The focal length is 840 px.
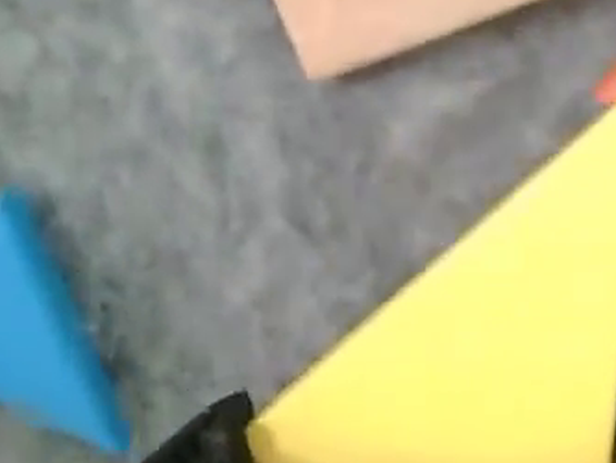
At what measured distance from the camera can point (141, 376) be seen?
0.506 feet

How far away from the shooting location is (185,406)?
0.156 metres

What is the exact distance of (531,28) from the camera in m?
0.123

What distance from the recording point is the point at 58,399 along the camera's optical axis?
149 mm

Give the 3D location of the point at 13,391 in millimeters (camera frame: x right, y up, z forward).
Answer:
(-51, -28, 149)

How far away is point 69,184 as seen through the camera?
0.460ft

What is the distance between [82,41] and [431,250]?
0.063 m

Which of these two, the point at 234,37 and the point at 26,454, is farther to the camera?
the point at 26,454

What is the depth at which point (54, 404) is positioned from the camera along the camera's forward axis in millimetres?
149

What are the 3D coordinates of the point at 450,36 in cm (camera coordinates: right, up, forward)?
(2.1, 2.9, 12.5)

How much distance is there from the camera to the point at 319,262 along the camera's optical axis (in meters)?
0.142

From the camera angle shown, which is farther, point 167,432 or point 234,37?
point 167,432

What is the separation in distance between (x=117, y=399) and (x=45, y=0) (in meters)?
0.070

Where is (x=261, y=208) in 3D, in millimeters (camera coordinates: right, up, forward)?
(-8, 4, 139)

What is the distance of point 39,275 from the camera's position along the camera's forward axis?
5.56 inches

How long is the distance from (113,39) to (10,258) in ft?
0.128

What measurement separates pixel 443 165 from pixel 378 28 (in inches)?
1.03

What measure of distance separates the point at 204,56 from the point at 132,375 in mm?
60

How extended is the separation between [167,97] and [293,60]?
0.020 meters

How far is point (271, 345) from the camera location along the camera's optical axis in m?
0.149
